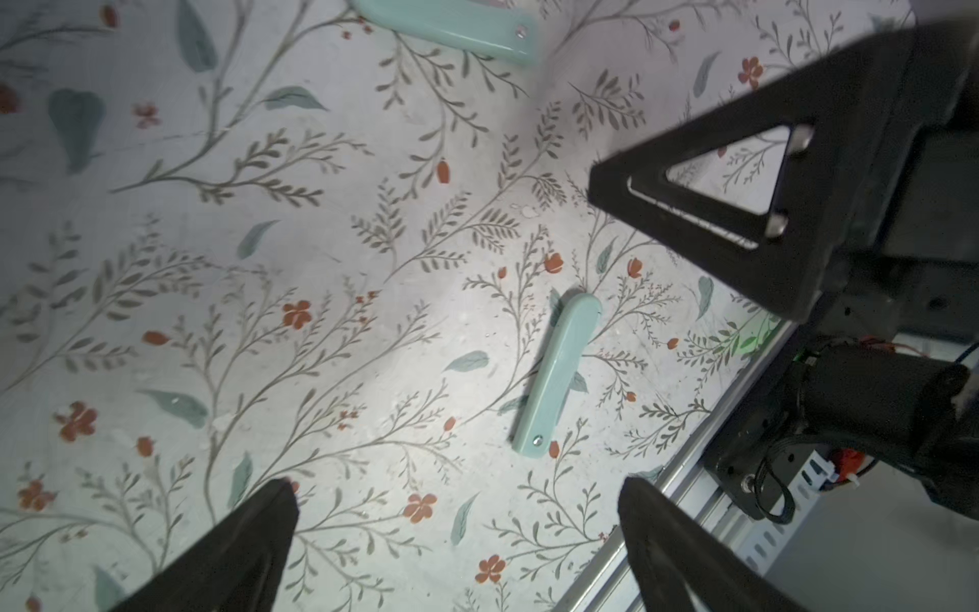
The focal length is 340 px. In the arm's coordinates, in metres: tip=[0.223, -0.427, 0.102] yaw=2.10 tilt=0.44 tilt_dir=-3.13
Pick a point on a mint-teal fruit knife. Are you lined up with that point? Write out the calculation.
Mint-teal fruit knife: at (583, 311)
Where the gripper would land: (428, 387)
Offset right in the image ≈ 0.088 m
Offset up in the image ≈ 0.037 m
Image right, in the arm's axes = (cos(yaw), sin(yaw)) = (cos(2.10), sin(2.10)) = (-0.505, 0.863)
Image up, in the arm's axes = (-sin(yaw), cos(yaw)) = (-0.863, -0.505)
Move = offset right × image right + offset up × image up = 0.088 × (-0.505, 0.863) + 0.037 × (-0.863, -0.505) = (-0.076, 0.057) m
Goal = tip + move = (0.223, -0.427) + (-0.076, 0.057) = (0.147, -0.370) m
Length of the move = √((-0.076)² + 0.057²) = 0.095 m
Lined up (within 0.02 m)? 0.095 ≥ 0.02, so no
